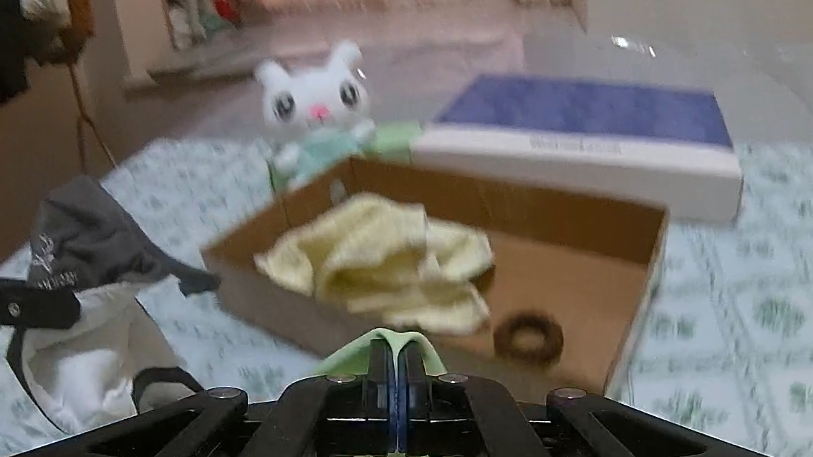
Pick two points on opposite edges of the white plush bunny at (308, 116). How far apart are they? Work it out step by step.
Actual size ≈ 11.6 cm
Opposite edges: (267, 125), (368, 103)
Size in the image = sqrt((368 - 267)^2 + (125 - 103)^2) = 103 px
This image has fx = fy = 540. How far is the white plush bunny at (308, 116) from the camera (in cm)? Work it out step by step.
Distance = focal length * actual size / size in the image = 540 * 11.6 / 103 = 60.8 cm
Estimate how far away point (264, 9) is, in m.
2.16
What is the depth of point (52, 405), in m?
0.21
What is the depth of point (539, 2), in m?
1.83
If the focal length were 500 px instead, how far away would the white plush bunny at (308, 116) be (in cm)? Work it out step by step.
Distance = focal length * actual size / size in the image = 500 * 11.6 / 103 = 56.3 cm
